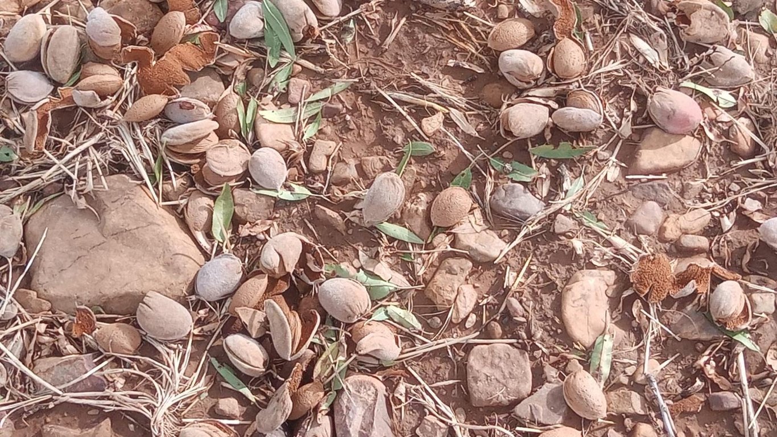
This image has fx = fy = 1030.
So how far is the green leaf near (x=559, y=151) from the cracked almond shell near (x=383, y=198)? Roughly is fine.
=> 0.12 m
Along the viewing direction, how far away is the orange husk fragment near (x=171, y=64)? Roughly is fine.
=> 0.68 m
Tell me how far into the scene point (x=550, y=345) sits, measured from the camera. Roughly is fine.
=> 0.65 m
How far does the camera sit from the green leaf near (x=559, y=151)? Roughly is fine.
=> 0.67 m
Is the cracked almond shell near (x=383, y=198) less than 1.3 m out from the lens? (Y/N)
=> Y
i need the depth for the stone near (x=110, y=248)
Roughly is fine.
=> 0.66 m
